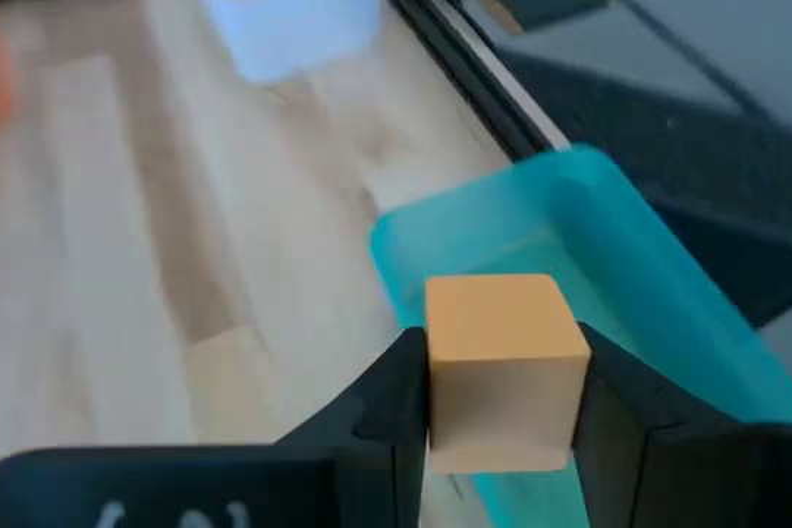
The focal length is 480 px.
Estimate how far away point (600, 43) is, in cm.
172.3
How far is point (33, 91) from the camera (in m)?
0.344
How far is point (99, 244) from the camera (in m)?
0.279
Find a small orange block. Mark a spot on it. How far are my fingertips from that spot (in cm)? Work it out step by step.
Where the fingertips would meet: pixel (483, 348), depth: about 10.9 cm
Small orange block: pixel (509, 349), depth: about 8.3 cm
Forward = object depth - fingertip depth = 8.3 - 10.9 = -2.6 cm
Right of the fingertips: about 0.2 cm
Down from the fingertips: about -0.4 cm
Distance = sqrt(forward^2 + right^2 + down^2) = sqrt((-2.6)^2 + 0.2^2 + (-0.4)^2) = 2.6 cm
